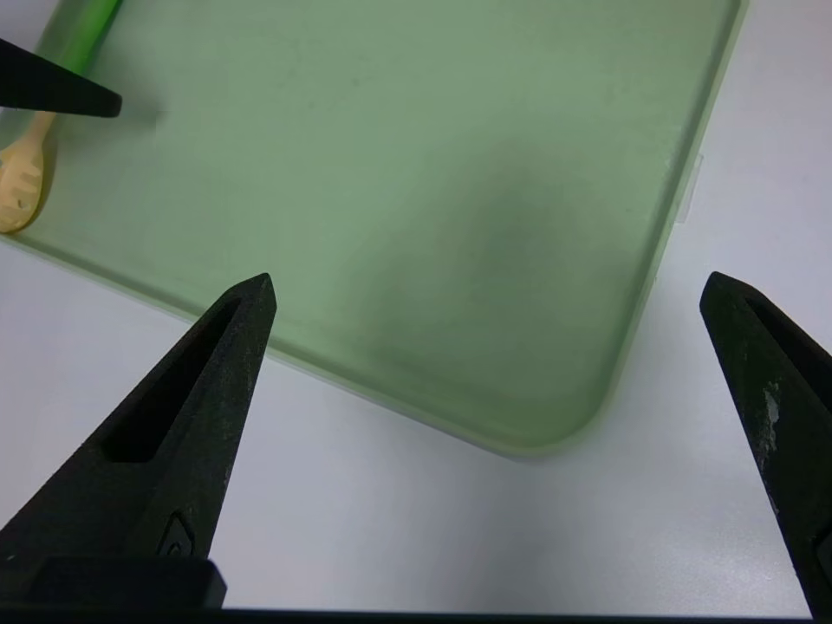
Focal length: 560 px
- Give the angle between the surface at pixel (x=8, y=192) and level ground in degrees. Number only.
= 15
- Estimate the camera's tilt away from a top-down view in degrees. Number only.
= 23
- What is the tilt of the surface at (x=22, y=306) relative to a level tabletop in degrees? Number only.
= 0
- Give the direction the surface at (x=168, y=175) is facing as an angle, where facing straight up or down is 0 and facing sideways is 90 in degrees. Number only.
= 0
